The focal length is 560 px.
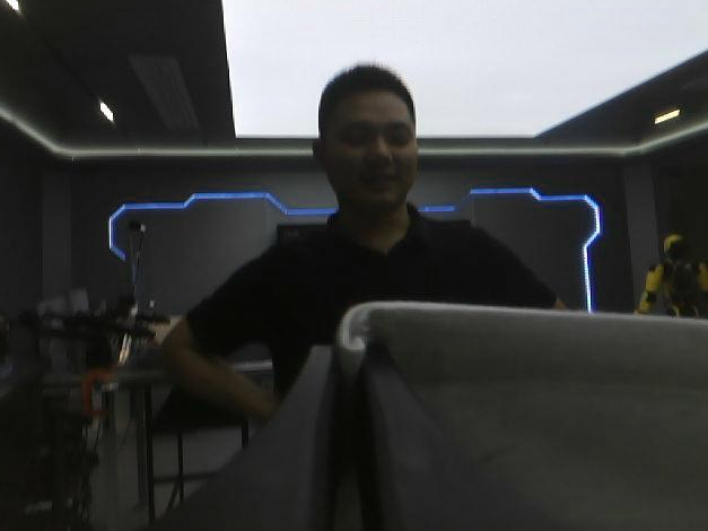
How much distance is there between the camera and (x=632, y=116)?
395.0cm

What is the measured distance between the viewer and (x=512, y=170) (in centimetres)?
433.6

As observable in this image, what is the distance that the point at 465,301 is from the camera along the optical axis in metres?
0.848

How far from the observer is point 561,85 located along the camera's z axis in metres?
3.108

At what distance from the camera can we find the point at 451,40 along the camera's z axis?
2594mm

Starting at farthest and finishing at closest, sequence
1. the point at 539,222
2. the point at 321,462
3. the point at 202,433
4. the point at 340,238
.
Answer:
the point at 539,222
the point at 202,433
the point at 340,238
the point at 321,462

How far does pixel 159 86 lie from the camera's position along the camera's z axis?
327.3cm

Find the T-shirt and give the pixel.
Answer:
(533, 401)

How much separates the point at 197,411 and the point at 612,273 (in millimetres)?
3260

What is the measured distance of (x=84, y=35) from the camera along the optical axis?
2.740m

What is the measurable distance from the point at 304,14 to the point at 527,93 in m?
1.478

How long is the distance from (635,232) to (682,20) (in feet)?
7.037

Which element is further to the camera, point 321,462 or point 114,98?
point 114,98

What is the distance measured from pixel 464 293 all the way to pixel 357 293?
0.166 metres

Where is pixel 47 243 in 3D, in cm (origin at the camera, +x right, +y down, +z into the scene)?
(-217.0, -15.9, 397.1)

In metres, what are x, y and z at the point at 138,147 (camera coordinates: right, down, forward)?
(-1.610, -0.884, 4.135)

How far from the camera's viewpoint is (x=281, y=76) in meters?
2.952

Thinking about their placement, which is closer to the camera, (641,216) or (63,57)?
(63,57)
